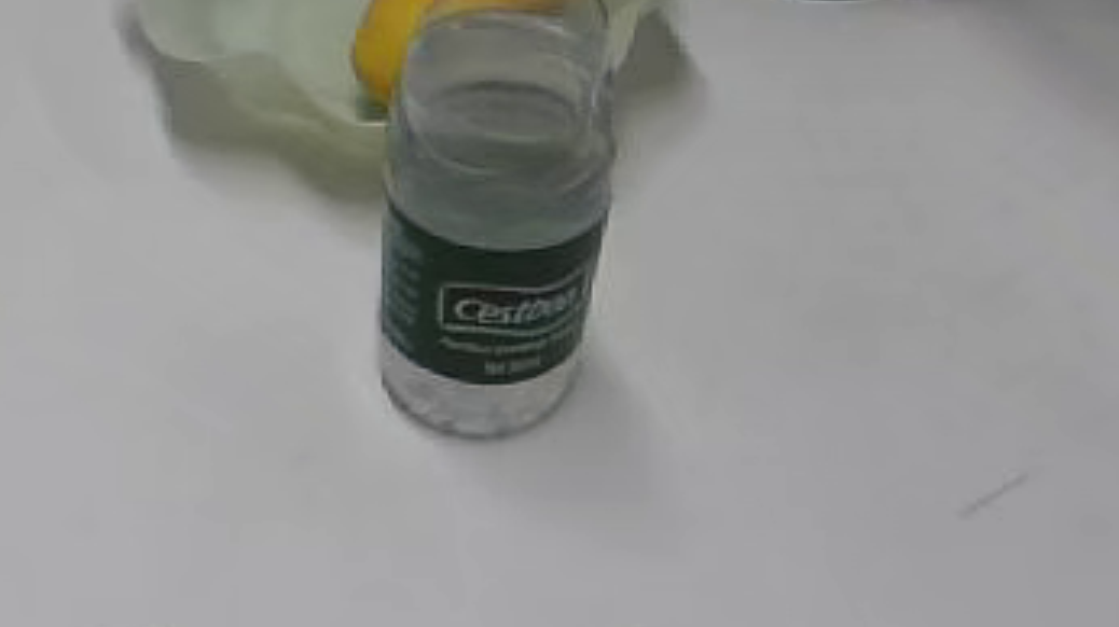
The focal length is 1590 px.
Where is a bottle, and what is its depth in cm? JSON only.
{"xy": [499, 117], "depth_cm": 38.4}
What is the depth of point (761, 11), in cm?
61.6
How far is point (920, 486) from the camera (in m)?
0.46
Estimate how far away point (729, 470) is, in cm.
45.6
